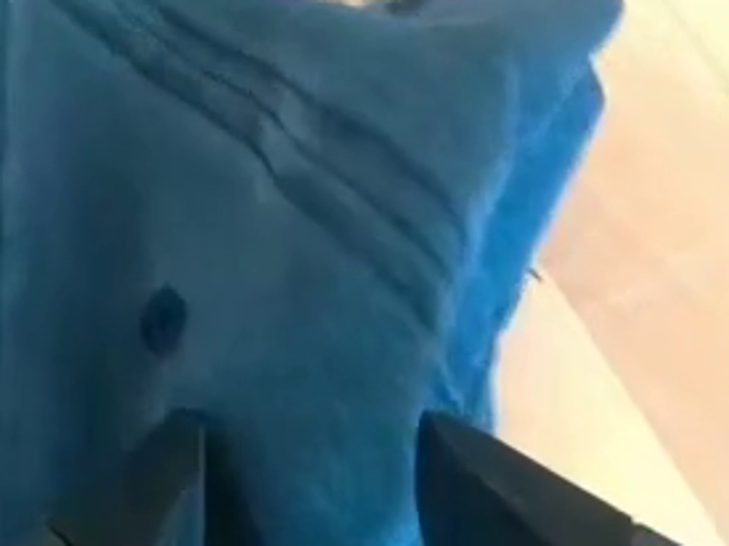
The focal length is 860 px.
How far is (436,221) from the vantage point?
10.9cm

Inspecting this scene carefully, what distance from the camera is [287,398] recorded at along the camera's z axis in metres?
0.103

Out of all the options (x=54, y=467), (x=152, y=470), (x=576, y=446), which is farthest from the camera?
(x=576, y=446)

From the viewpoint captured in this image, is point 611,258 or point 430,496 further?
point 611,258

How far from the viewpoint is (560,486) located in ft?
0.275

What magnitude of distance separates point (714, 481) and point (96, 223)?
12.2 centimetres

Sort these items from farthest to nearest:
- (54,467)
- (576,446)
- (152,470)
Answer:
1. (576,446)
2. (54,467)
3. (152,470)

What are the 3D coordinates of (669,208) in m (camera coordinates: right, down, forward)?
(0.056, -0.012, 0.171)

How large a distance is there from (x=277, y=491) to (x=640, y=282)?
0.095 metres

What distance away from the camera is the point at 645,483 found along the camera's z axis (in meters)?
0.166

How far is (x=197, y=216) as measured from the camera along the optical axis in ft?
0.373

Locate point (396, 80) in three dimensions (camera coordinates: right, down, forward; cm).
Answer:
(0.4, -2.5, 11.6)

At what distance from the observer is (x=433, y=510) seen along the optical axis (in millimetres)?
100

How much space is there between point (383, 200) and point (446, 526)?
0.131ft

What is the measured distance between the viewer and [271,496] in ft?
0.327

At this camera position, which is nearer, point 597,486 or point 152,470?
point 152,470

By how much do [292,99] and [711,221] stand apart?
0.309ft

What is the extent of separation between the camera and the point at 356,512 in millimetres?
99

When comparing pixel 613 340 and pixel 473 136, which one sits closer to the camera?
pixel 473 136

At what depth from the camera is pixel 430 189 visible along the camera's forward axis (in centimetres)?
11.0

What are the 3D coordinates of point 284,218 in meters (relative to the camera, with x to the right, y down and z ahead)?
(-0.010, -0.007, 0.110)

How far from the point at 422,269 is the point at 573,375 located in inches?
2.73
